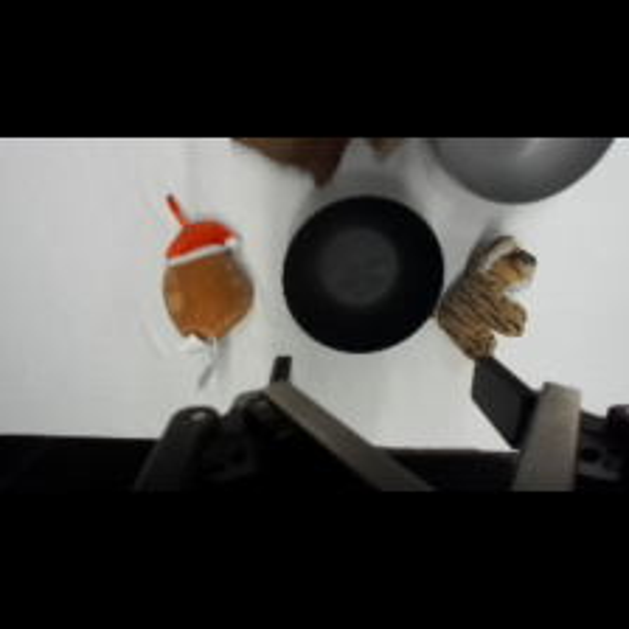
depth reading for point (x=414, y=240) ... 0.383 m
point (x=153, y=422) → point (x=29, y=313) length ... 0.224 m
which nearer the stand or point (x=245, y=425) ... Not in the image
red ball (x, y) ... No red ball in view
greater camera distance (point (x=80, y=287), the small orange-brown plush potato) ... Point (x=80, y=287)
